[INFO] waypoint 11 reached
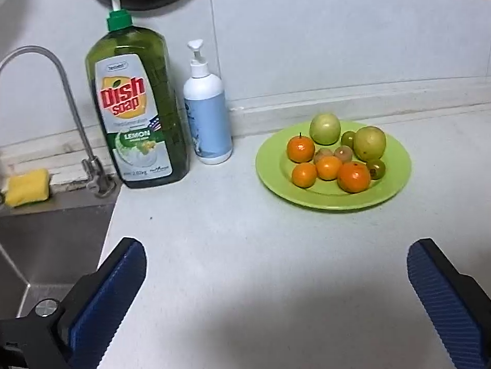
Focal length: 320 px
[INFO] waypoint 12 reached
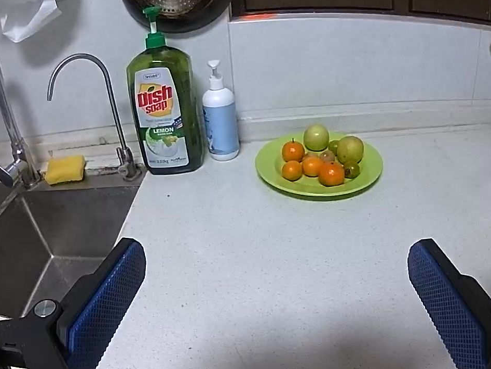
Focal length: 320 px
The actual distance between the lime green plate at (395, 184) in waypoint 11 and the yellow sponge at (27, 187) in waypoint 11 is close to 23.6 in.
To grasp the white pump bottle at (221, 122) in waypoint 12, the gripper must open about 2.3 in.
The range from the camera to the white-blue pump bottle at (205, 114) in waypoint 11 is 17.4 in.
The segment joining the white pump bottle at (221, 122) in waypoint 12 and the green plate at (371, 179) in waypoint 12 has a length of 11.0 in.
